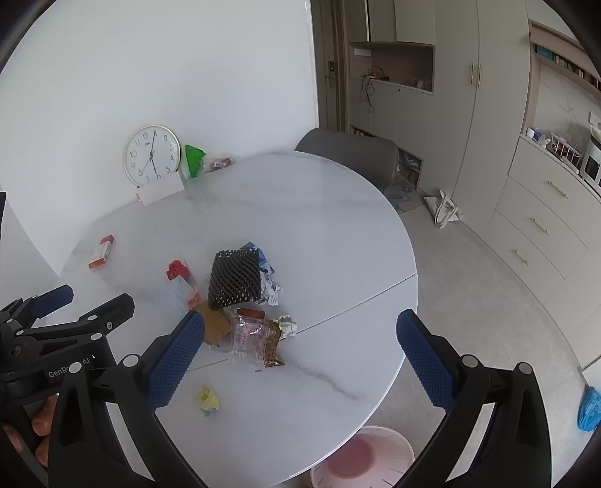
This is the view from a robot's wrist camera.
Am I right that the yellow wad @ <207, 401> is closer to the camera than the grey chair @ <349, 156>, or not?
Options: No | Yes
Yes
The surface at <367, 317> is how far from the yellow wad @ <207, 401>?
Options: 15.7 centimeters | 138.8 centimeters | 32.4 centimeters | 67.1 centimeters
32.4 centimeters
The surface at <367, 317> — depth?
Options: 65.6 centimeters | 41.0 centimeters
41.0 centimeters
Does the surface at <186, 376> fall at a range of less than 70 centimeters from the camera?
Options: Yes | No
Yes
